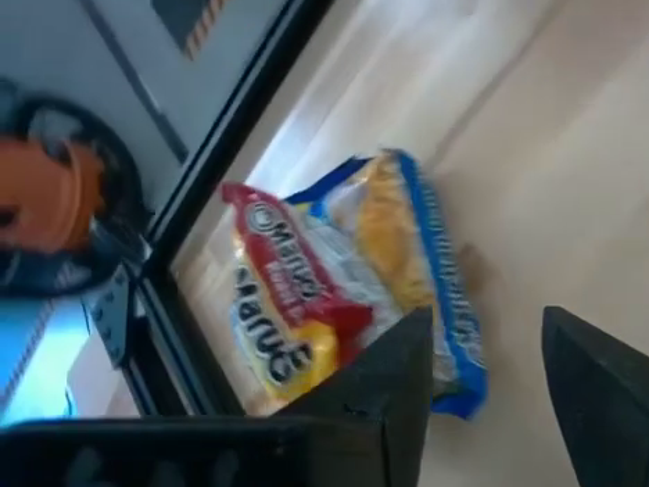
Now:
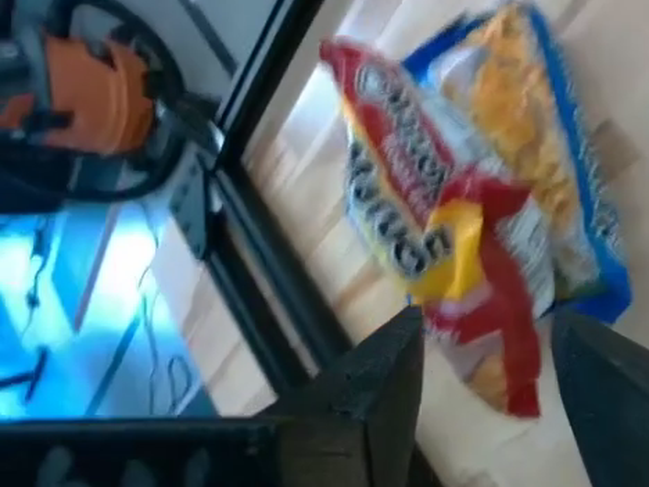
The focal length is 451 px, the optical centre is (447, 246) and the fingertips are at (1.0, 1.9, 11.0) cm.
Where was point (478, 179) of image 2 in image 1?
[331, 302]
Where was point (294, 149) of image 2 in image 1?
[218, 259]
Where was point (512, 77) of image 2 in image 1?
[385, 210]
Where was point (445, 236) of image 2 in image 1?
[308, 350]
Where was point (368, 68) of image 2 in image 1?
[258, 207]
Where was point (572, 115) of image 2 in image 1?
[431, 242]
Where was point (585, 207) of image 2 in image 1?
[445, 318]
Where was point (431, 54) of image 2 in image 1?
[326, 188]
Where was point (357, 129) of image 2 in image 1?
[245, 256]
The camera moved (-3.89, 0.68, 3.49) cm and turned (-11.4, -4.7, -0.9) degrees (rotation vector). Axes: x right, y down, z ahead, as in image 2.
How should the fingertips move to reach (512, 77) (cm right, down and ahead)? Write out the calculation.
Same point in image 1: (385, 210)
Lens distortion: small
With the camera's turn undone = (385, 210) rotated by (11.4, 4.7, 0.9) degrees = (422, 117)
Disparity in x = 422 − 512 = -90 px
Pixels from centre = 422 − 447 = -25 px
Depth = (focal length × move right − pixels from centre × move ahead) / disparity = (451 × (-3.89) − (-25) × 3.49) / (-90) = (-1754.39 − (-87.25)) / (-90) = -1667.14 / (-90) = 18.5 cm
Right of the camera = (x − centre x) × depth / focal length = (512 − 447) × 18.5 / 451 = 2.7 cm
Down from the camera = (y − centre y) × depth / focal length = (77 − 246) × 18.5 / 451 = -6.9 cm
Offset = (right, down, depth) − fingertips = (2.7, -6.9, 18.5) − (1.0, 1.9, 11.0) = (1.7, -8.8, 7.5) cm
Would the fingertips close on that exact spot? no
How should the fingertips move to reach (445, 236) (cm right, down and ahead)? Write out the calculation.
Same point in image 1: (308, 350)
Lens distortion: small
With the camera's turn undone = (308, 350) rotated by (11.4, 4.7, 0.9) degrees = (350, 255)
Disparity in x = 350 − 445 = -95 px
Pixels from centre = 350 − 447 = -97 px
Depth = (focal length × move right − pixels from centre × move ahead) / disparity = (451 × (-3.89) − (-97) × 3.49) / (-95) = (-1754.39 − (-338.53)) / (-95) = -1415.86 / (-95) = 14.9 cm
Right of the camera = (x − centre x) × depth / focal length = (445 − 447) × 14.9 / 451 = -0.1 cm
Down from the camera = (y − centre y) × depth / focal length = (236 − 246) × 14.9 / 451 = -0.3 cm
Offset = (right, down, depth) − fingertips = (-0.1, -0.3, 14.9) − (1.0, 1.9, 11.0) = (-1.1, -2.2, 3.9) cm
Would the fingertips close on that exact spot? no
